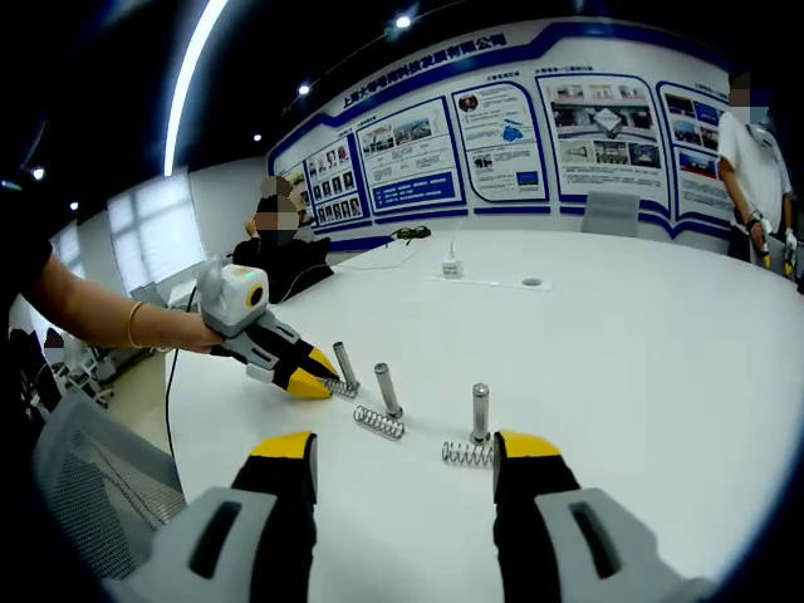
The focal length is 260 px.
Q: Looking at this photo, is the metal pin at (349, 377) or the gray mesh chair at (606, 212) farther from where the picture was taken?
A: the gray mesh chair
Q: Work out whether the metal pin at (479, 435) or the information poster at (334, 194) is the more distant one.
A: the information poster
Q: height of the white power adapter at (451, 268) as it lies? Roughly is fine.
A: 4 cm
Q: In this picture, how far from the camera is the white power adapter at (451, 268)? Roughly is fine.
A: 54 cm
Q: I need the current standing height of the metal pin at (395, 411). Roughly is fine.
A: 6 cm
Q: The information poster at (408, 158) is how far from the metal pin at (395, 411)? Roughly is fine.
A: 265 cm
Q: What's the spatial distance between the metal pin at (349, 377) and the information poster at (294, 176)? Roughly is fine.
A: 428 cm
